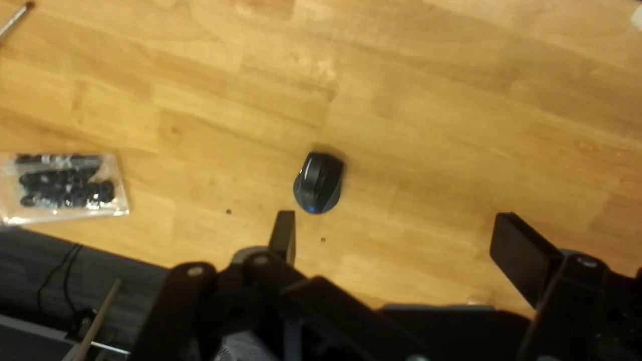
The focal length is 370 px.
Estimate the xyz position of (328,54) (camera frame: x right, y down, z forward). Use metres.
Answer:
(0.010, -0.165, 0.477)

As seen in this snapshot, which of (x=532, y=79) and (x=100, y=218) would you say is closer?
(x=532, y=79)

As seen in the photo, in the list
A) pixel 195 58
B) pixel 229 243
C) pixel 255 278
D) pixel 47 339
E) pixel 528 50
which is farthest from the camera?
pixel 47 339

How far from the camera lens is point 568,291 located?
0.09 meters

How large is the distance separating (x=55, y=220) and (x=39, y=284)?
155.1cm

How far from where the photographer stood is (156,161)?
566 mm

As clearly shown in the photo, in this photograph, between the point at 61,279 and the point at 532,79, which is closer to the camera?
the point at 532,79

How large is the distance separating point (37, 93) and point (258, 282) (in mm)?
603

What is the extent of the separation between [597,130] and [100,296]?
2.00 meters

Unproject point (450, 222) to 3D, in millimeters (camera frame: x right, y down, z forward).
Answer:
(198, 62, 565)

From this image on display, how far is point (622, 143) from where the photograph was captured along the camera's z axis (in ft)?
1.61

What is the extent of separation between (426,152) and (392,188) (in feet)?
0.24

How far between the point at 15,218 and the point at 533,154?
784mm

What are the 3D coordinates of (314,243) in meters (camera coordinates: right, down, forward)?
(-0.011, 0.101, 0.606)

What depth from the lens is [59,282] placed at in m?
1.74

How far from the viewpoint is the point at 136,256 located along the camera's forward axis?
0.66 metres

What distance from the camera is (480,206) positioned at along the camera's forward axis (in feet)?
1.80

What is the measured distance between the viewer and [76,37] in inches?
19.51

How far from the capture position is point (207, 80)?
19.90 inches

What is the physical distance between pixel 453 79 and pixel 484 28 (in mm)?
68

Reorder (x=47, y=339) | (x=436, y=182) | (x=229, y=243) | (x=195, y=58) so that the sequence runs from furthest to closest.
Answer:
(x=47, y=339), (x=229, y=243), (x=436, y=182), (x=195, y=58)

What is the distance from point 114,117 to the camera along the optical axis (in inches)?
21.27

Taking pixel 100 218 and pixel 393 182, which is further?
pixel 100 218
